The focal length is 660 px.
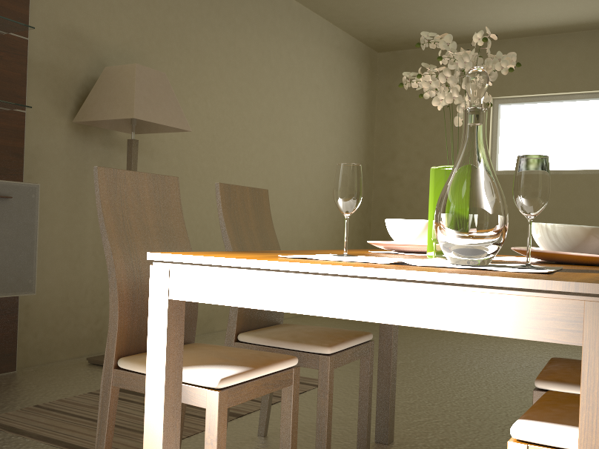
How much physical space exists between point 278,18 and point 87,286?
3090 mm

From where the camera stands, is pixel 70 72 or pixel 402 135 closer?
pixel 70 72

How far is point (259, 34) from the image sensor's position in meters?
5.69

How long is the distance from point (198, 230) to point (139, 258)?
311 centimetres

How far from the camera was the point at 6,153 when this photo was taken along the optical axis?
3594 mm

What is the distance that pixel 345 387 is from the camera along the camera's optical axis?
141 inches

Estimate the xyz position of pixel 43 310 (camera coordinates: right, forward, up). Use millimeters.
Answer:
(-1500, 3873, -506)

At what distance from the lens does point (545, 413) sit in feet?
4.64

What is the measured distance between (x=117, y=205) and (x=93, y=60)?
2.50 meters

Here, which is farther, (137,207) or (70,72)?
(70,72)

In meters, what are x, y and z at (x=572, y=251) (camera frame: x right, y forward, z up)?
(0.75, 1.78, -0.07)

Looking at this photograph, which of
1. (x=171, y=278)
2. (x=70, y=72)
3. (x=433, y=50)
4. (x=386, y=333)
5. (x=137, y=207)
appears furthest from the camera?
(x=433, y=50)

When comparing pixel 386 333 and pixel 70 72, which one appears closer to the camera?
pixel 386 333

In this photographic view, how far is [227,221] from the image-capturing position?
2426mm

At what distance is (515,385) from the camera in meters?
3.78

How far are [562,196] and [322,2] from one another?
3120 mm

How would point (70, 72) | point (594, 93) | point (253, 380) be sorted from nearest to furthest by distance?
point (253, 380), point (70, 72), point (594, 93)

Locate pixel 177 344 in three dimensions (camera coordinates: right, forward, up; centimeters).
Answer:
(-28, 152, -28)

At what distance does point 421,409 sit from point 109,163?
2490 millimetres

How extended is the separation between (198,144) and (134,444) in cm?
290

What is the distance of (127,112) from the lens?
3.73 metres

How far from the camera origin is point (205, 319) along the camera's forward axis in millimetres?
5179

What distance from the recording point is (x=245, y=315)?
2.42m
